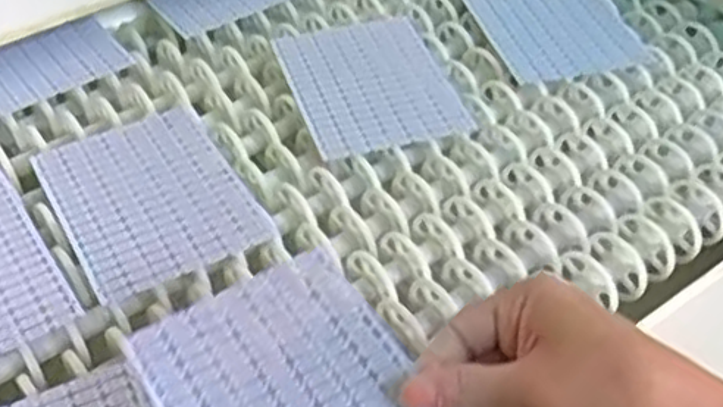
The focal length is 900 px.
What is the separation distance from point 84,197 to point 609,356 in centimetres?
31.1

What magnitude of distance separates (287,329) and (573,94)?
0.994 ft

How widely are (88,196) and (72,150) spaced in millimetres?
43

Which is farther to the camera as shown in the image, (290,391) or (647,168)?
(647,168)

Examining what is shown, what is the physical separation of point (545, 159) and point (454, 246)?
0.355 ft

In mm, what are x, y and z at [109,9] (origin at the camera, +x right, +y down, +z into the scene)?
(-185, -142, 656)

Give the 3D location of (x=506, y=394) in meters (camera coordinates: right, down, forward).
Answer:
(0.057, 0.075, 0.359)

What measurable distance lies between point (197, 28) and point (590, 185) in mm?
303

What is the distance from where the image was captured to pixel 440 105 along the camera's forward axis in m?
0.587

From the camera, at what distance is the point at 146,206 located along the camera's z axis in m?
0.513

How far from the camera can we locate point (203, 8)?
0.673 metres

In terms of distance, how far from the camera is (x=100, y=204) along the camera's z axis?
0.512 m

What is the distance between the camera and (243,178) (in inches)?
21.40

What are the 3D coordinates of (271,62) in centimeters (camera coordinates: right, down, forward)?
(-6.4, -10.0, 63.4)

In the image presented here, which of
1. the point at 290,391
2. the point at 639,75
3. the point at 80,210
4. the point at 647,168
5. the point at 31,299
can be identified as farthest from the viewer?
the point at 639,75

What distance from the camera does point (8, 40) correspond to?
0.608m

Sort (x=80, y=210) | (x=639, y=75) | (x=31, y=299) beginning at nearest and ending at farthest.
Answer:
(x=31, y=299)
(x=80, y=210)
(x=639, y=75)

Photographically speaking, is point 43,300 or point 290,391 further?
point 43,300

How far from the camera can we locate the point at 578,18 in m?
0.660

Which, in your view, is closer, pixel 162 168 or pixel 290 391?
pixel 290 391

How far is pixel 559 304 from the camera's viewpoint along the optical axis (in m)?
0.358

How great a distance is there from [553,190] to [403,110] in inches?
4.23

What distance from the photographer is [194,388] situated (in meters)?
0.376
